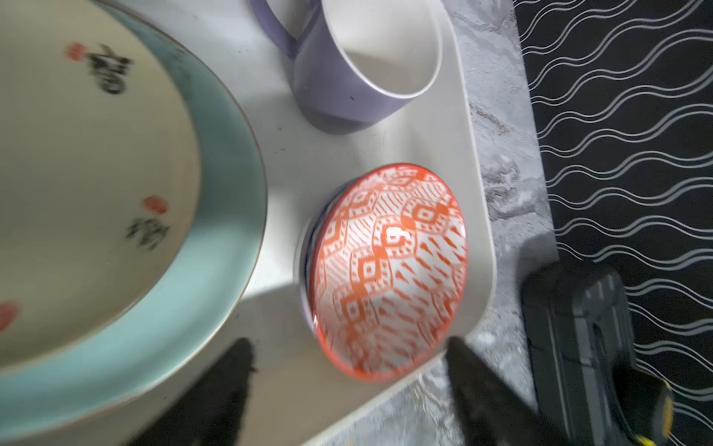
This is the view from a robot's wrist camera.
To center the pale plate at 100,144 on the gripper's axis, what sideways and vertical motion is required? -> The planar move that aligns the end effector with the pale plate at 100,144 is 12.1 centimeters left and 5.9 centimeters up.
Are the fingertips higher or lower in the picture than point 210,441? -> In the picture, the fingertips appear higher than point 210,441.
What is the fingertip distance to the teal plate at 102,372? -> Distance from the fingertips to the teal plate at 102,372: 13.2 centimeters.
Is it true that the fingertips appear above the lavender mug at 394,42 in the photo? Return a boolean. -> False.
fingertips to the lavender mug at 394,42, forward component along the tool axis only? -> To be level with the lavender mug at 394,42, the gripper must still advance 16.9 centimeters.
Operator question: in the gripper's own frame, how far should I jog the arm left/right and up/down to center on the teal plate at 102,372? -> To center the teal plate at 102,372 on the tool axis, the gripper moves 12.5 centimeters left and 3.9 centimeters down.
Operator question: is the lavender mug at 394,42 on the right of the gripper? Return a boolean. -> True
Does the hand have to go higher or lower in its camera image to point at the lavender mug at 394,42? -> To face the lavender mug at 394,42 head-on, the arm should shift in its camera frame up.
